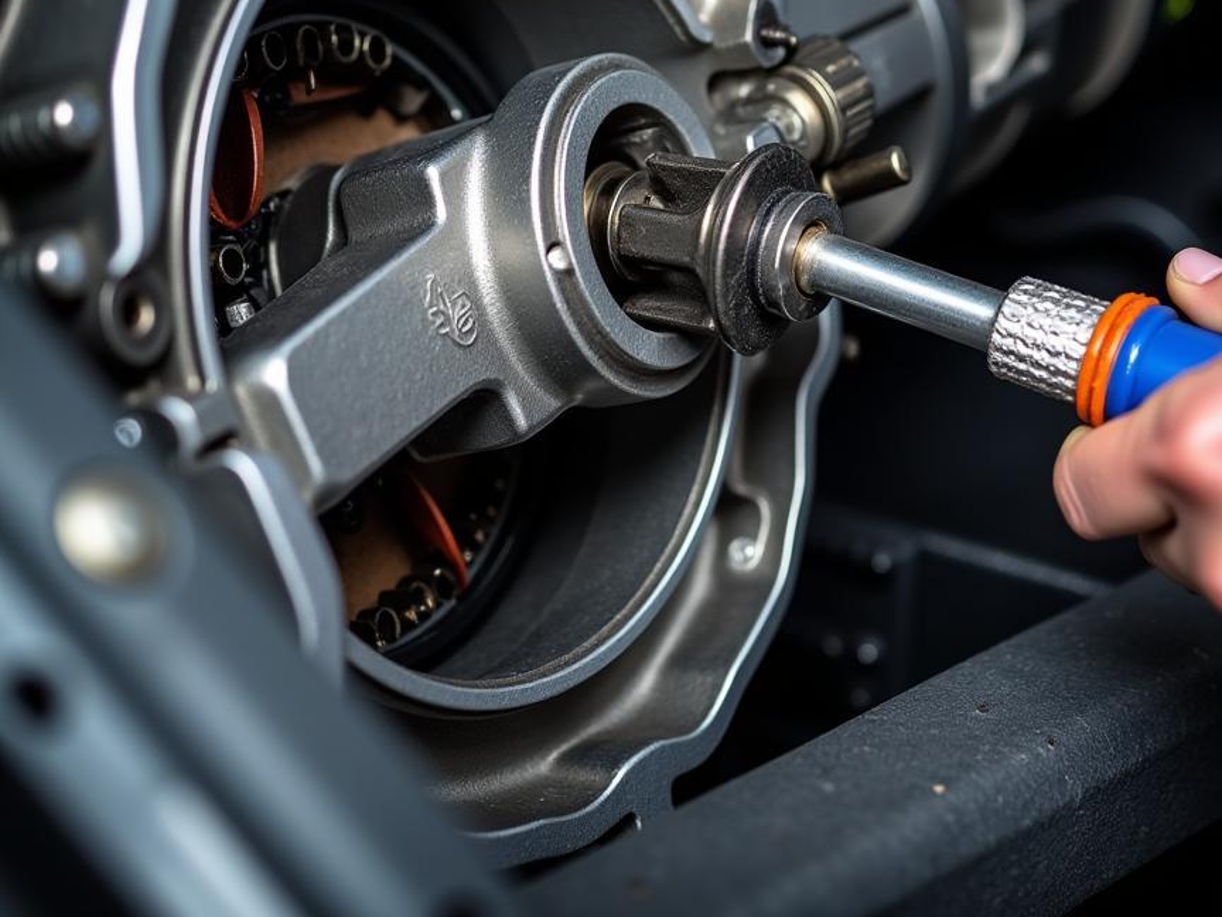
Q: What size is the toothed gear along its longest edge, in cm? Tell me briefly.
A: Best guess, 3.9 cm.
